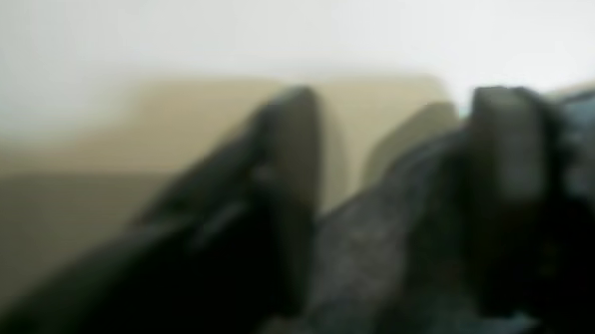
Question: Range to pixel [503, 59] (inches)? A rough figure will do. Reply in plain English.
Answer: Roughly 5 inches from the viewpoint.

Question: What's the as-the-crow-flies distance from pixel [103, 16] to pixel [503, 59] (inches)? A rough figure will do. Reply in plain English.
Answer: Around 3 inches.

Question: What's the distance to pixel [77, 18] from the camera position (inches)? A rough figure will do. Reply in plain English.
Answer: I'd say 5 inches.

